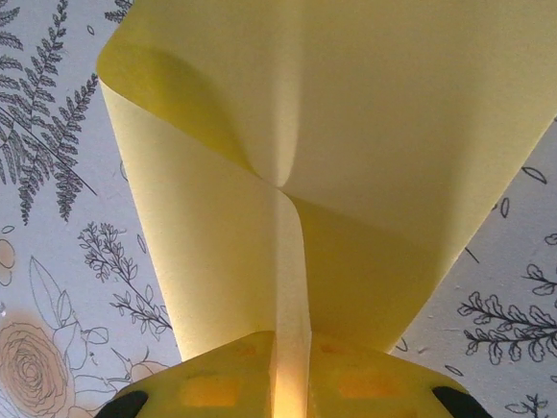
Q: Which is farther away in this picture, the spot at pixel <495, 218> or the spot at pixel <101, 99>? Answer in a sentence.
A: Of the spot at pixel <495, 218> and the spot at pixel <101, 99>, the more remote from the camera is the spot at pixel <101, 99>.
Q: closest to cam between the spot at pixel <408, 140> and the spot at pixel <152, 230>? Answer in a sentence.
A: Weighing the spot at pixel <408, 140> against the spot at pixel <152, 230> for camera distance, the nearer is the spot at pixel <408, 140>.
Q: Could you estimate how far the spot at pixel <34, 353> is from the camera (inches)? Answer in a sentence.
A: Relative to the camera, the spot at pixel <34, 353> sits at a depth of 5.3 in.
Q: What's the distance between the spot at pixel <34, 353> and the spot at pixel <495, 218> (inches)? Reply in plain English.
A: Straight-line distance, the spot at pixel <34, 353> to the spot at pixel <495, 218>: 6.0 in.
